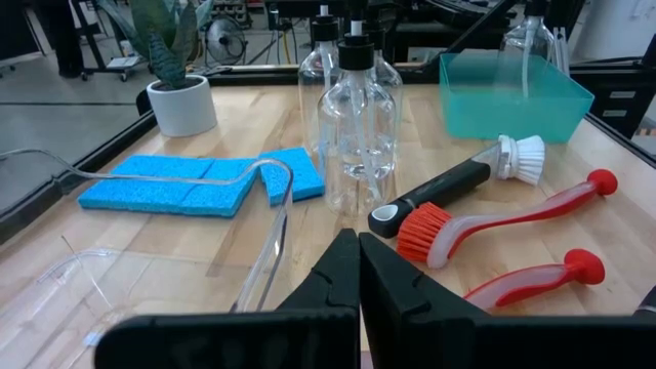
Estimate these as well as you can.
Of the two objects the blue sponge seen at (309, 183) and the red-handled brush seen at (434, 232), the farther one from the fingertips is the blue sponge.
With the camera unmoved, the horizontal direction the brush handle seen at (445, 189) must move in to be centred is left.
